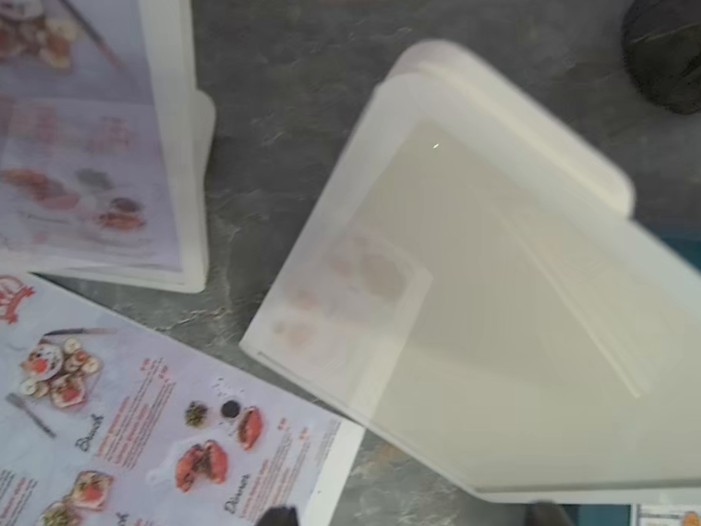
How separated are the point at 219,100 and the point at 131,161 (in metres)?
0.132

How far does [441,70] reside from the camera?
101 mm

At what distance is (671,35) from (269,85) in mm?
276

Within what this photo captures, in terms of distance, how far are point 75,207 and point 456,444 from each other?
19.5 cm

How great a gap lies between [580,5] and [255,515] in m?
0.390

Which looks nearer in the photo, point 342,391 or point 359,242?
point 359,242

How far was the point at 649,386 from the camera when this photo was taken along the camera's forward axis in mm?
141

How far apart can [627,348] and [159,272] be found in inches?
8.47

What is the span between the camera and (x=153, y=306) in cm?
28.4

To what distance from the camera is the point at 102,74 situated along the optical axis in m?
0.149

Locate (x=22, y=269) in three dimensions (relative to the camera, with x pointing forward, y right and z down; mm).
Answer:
(270, -161, 2)

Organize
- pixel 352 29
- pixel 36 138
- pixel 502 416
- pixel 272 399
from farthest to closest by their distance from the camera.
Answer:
pixel 352 29
pixel 272 399
pixel 502 416
pixel 36 138

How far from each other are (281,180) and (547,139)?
0.721ft

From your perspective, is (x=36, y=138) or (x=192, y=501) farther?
(x=192, y=501)

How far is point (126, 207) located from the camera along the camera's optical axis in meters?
0.212

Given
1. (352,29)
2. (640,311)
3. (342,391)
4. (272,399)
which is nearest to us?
(640,311)

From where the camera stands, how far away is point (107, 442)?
27.1cm

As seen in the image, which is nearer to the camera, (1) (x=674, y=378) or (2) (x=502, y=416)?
(1) (x=674, y=378)

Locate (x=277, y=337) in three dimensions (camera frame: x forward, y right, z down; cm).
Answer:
(24.9, -3.4, 3.3)

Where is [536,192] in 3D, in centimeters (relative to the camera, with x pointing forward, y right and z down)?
(10.9, 4.1, -1.5)

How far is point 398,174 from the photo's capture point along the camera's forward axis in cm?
12.6

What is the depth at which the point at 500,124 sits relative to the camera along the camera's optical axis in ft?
0.333

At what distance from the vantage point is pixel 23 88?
0.516ft
